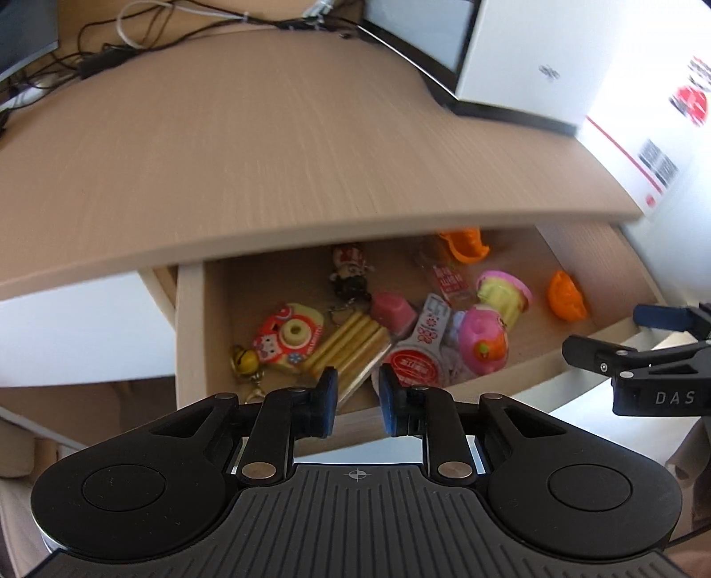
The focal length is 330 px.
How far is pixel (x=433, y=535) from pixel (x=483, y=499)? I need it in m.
The distance separating pixel (x=433, y=535) and pixel (x=483, y=499) is roughly 0.014 meters.
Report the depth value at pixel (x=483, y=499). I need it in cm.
From the lens, pixel (x=483, y=499) is about 5.0 centimeters away.
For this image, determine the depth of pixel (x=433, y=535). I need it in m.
Looking through the camera, pixel (x=433, y=535) is about 0.042 meters away.
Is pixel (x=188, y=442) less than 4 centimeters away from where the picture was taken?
No.
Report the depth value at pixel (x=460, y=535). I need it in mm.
The z-distance from the camera to pixel (x=460, y=535) is 42 millimeters.
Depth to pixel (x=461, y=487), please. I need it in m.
In this image, the depth of pixel (x=461, y=487) is roughly 0.055 meters.
